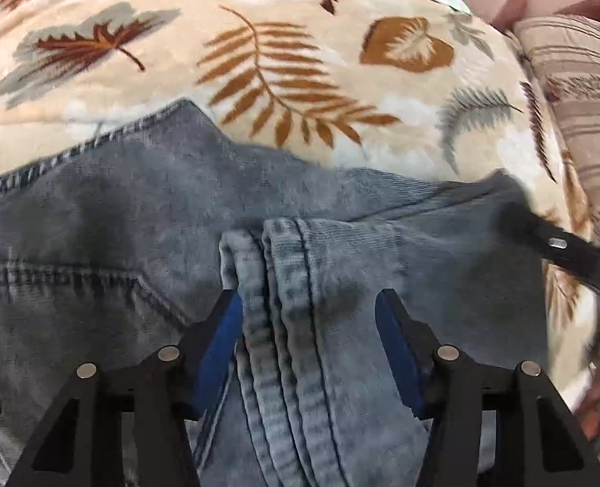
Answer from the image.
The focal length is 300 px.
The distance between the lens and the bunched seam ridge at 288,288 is 5.0 in.
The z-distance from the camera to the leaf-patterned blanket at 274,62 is 7.7 in.
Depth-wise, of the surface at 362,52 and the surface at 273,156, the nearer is the surface at 273,156.
